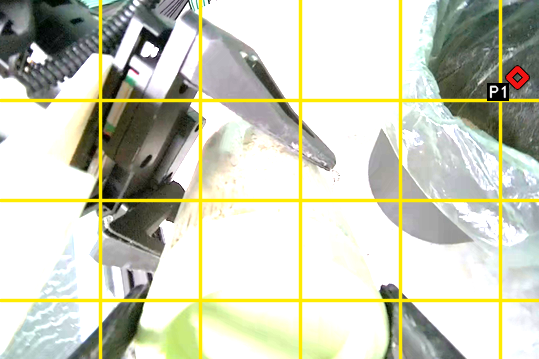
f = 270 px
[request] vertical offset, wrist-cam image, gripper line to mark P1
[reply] 20 millimeters up
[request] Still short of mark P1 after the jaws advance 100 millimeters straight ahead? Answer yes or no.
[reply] yes
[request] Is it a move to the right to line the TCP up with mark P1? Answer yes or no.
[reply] yes
